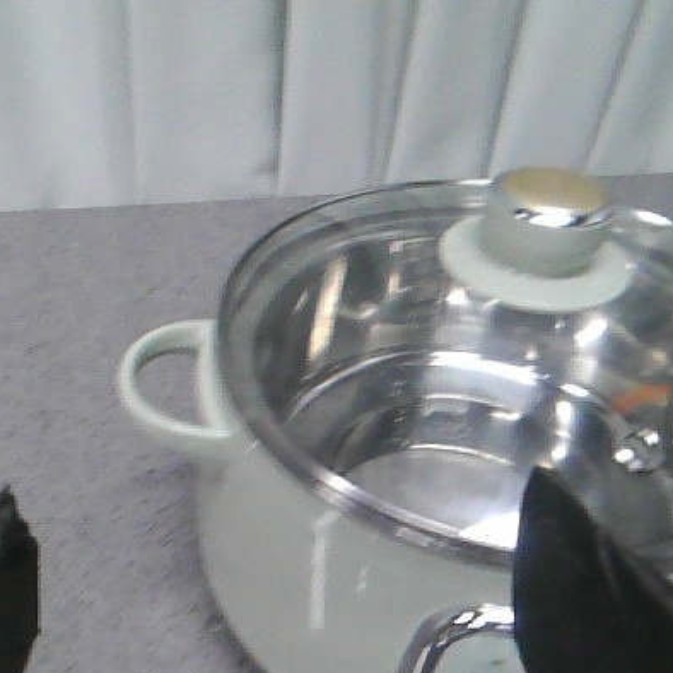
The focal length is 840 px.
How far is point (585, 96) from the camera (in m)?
0.71
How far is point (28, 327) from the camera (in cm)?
54.9
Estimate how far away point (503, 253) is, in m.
0.30
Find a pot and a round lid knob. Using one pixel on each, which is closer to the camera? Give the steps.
Pot: at (344, 320), depth ≈ 40.8 cm
Round lid knob: at (545, 221), depth ≈ 28.6 cm
Depths: 28.6 < 40.8
Closer: round lid knob
